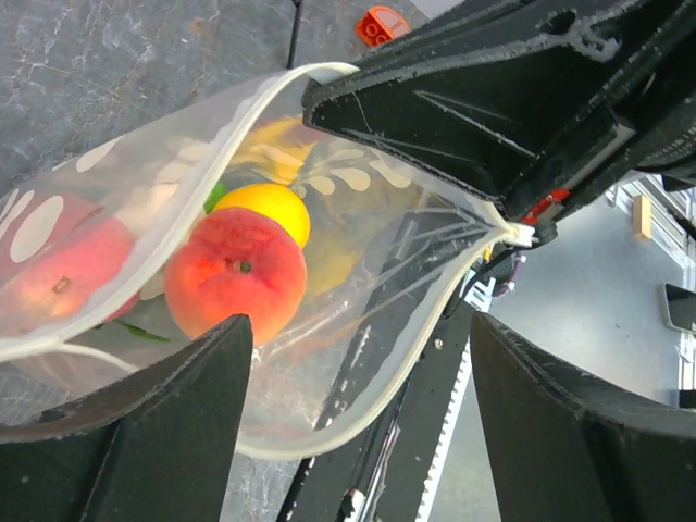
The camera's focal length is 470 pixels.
is the point at <545, 54> more distant from the lens than the point at <510, 128>
Write 1 for yes and 0 for no. Answer: 0
Camera distance of the point at <422, 385>? Answer: About 0.445 m.
Taking the point at <74, 40> as the reference, how far behind it is the point at <690, 262> in depth? Answer: About 0.414 m.
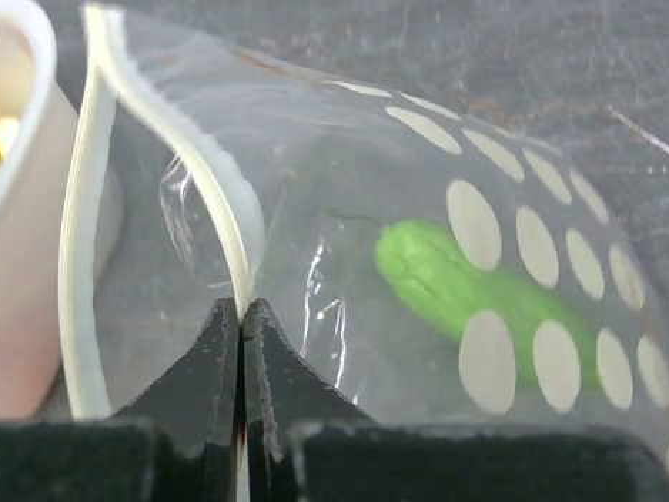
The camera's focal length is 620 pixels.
is the point at <454, 73> more distant from the lens than the point at <238, 334>
Write 1 for yes and 0 for no. Answer: 1
Camera distance of the point at <668, 17>? Answer: About 0.426 m.
Taking the point at <217, 427> as the reference, how far behind it is the point at <585, 170> in depth? Answer: About 0.309 m.
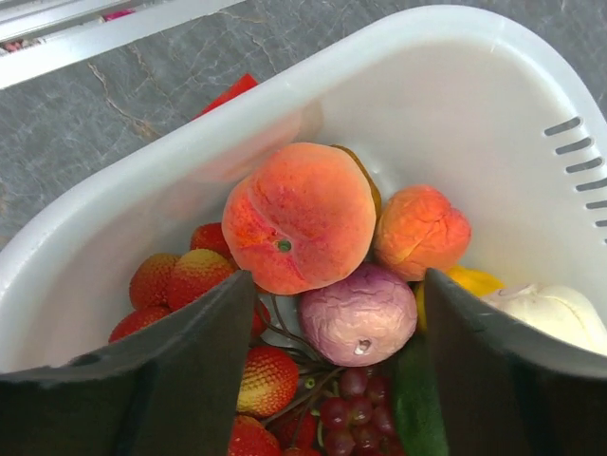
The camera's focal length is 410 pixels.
is the point at <553, 105> more distant from the lens than the point at <281, 116>
Write 1 for yes and 0 for no. Answer: 1
Camera distance of the point at <278, 206>? Answer: About 0.191 m.
Taking the point at <476, 429> as the reference, how far behind it is the point at <339, 366> in depth? Answer: About 0.179 m.
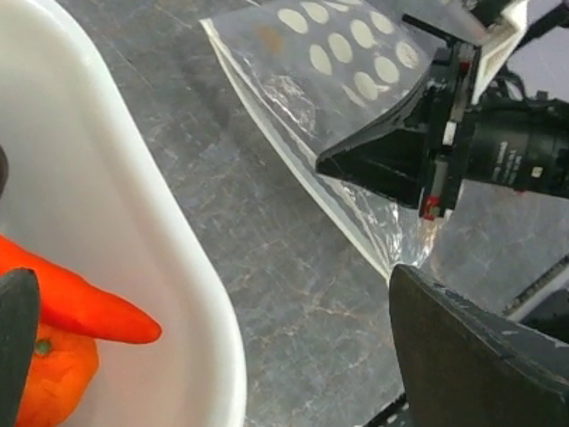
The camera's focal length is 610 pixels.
is the point at <18, 25> more distant from the lens than the point at <226, 120>
Write 1 for yes and 0 for no. Answer: 0
Camera distance of the point at <374, 318>? Answer: About 0.530 m.
Taking the point at <531, 399> as the reference, how far behind it is the point at <519, 165> in depth? Answer: About 0.300 m.
